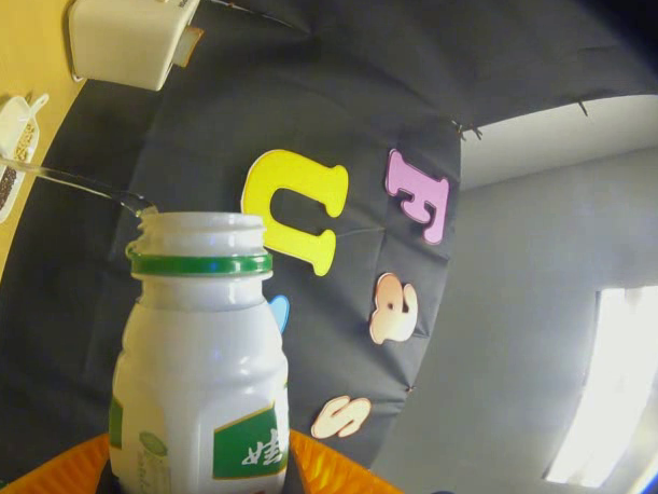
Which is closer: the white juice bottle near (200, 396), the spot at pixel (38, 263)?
That's the white juice bottle near (200, 396).
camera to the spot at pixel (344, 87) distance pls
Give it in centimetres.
Approximately 104.4cm.
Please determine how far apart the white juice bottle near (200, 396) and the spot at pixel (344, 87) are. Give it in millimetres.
My estimate is 1161mm.
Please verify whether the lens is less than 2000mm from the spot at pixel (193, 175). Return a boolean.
True
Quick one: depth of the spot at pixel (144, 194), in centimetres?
Approximately 66.6cm.
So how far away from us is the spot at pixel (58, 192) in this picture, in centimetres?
Looks like 55.0cm.
